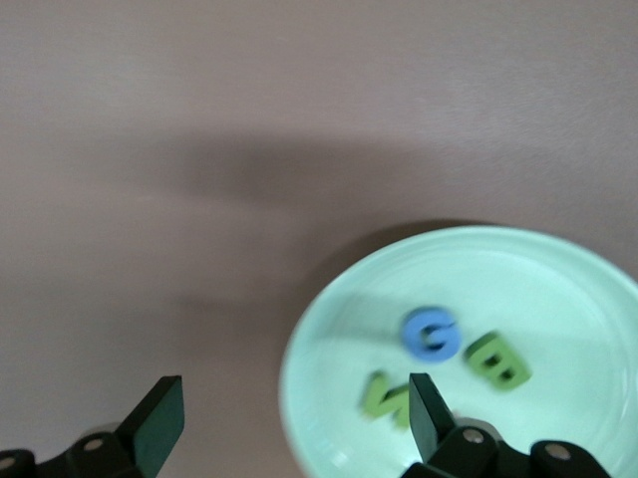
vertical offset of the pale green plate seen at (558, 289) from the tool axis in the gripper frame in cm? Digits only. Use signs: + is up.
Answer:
3.0
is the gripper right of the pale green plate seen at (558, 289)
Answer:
no
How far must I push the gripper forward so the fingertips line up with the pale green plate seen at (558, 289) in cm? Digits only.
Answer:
3.9
